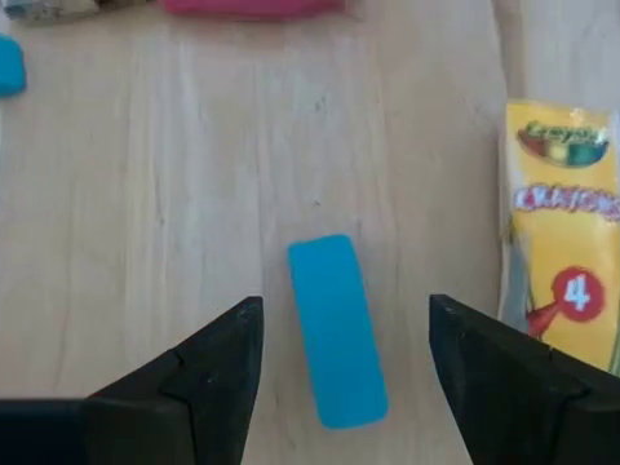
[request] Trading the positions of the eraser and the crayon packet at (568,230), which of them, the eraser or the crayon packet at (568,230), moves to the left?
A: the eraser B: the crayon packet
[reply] B
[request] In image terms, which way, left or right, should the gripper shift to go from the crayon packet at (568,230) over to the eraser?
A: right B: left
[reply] B
